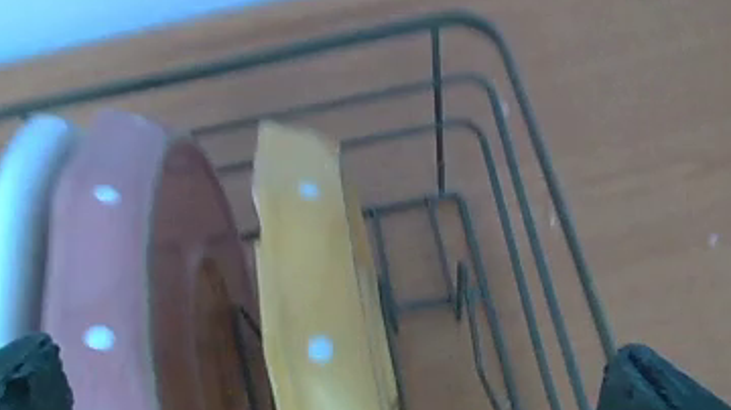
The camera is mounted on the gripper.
In the direction the gripper is pointing, how far off is the rack at pixel (443, 179)? 296 mm.
What lateral offset do the fingertips have to make up to be aligned with the rack at pixel (443, 179)? 59 mm to the right.
